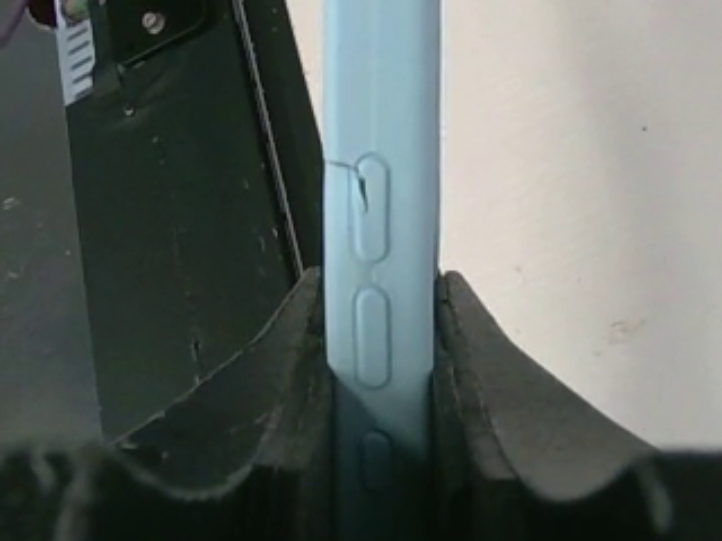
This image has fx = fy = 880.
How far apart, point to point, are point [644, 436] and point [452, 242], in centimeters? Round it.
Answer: 12
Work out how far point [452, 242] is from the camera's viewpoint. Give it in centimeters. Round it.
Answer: 42
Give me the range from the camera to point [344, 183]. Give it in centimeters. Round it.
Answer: 10
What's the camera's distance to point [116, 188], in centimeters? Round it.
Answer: 52
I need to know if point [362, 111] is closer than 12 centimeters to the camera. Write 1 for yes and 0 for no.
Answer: 1
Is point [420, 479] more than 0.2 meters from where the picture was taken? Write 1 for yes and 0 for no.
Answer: 0
